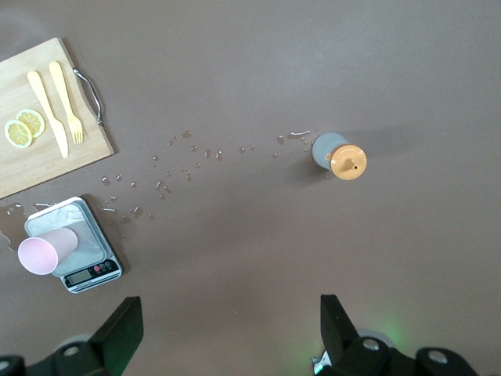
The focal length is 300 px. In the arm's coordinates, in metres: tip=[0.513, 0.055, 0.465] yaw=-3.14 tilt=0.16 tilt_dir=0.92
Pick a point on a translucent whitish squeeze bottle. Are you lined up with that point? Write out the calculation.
Translucent whitish squeeze bottle: at (334, 153)
Spot straight below the gripper: (266, 163)
Offset right in the image ≈ 0.107 m
Offset up in the image ≈ 0.040 m
Image right, in the arm's axes = (cos(yaw), sin(yaw)) = (cos(-3.14), sin(-3.14)) = (-1.000, -0.002)
Image up, in the arm's axes = (-sin(yaw), cos(yaw)) = (0.002, -1.000)
Move = offset right × image right + offset up × image up = 0.107 × (-1.000, -0.002) + 0.040 × (0.002, -1.000) = (-0.107, -0.040) m
New position = tip + move = (0.513, 0.055) + (-0.107, -0.040) = (0.406, 0.015) m
Length of the move = √((-0.107)² + (-0.040)²) = 0.114 m
Lined up (within 0.02 m)? 0.114 ≥ 0.02, so no
